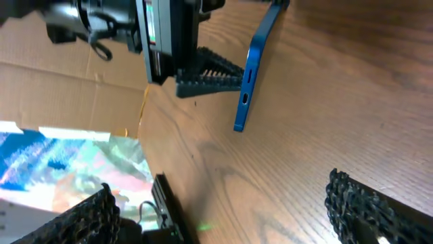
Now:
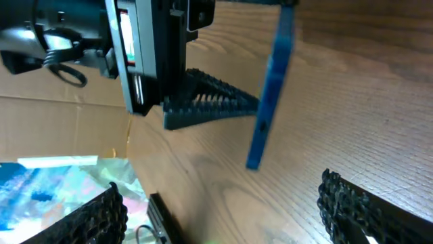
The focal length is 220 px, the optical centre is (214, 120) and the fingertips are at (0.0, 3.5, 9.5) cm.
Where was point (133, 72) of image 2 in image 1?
[153, 49]
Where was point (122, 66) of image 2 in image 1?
[145, 42]
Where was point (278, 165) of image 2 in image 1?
[277, 157]
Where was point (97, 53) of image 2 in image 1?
[127, 33]
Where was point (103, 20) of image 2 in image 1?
[132, 6]
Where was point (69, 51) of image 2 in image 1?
[105, 31]
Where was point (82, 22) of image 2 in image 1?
[116, 6]
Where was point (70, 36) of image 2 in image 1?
[107, 18]
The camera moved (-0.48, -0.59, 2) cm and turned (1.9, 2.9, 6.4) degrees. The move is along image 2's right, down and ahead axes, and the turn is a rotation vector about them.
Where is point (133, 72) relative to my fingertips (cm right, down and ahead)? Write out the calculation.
Same point in image 1: (153, 49)
Lens distortion: small
Without the rotation = (153, 49) rotated by (-1.9, -2.9, -6.4) degrees = (134, 64)
Shift in y = 64 - 72 = -8 px, too small to triangulate
Estimated depth ≈ 13.6 cm
Right of the camera = (x - centre x) · depth / focal length = (133 - 214) · 13.6 / 220 = -5.0 cm
Down from the camera = (y - centre y) · depth / focal length = (72 - 120) · 13.6 / 220 = -3.0 cm
Offset = (right, down, depth) - fingertips = (-5.0, -3.0, 13.6) - (0.0, 3.5, 9.5) = (-5.0, -6.5, 4.1) cm
Between the fingers? no
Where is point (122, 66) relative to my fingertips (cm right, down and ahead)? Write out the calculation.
Same point in image 1: (145, 42)
Lens distortion: small
Without the rotation = (145, 42) rotated by (-1.9, -2.9, -6.4) degrees = (125, 58)
Shift in y = 58 - 66 = -8 px, too small to triangulate
Estimated depth ≈ 13.3 cm
Right of the camera = (x - centre x) · depth / focal length = (122 - 214) · 13.3 / 220 = -5.6 cm
Down from the camera = (y - centre y) · depth / focal length = (66 - 120) · 13.3 / 220 = -3.3 cm
Offset = (right, down, depth) - fingertips = (-5.6, -3.3, 13.3) - (0.0, 3.5, 9.5) = (-5.6, -6.8, 3.8) cm
Between the fingers? no
